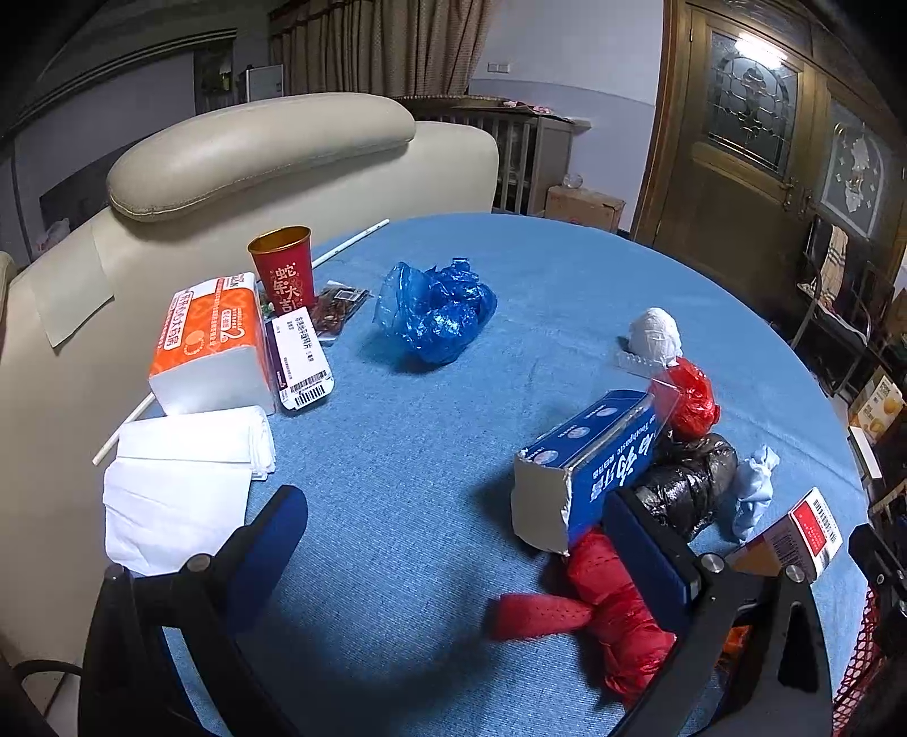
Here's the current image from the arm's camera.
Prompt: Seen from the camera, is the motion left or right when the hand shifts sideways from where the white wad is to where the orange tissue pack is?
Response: left

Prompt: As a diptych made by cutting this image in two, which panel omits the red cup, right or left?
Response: right

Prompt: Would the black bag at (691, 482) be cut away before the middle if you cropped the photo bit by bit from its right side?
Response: yes

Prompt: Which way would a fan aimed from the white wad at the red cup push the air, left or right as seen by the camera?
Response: left

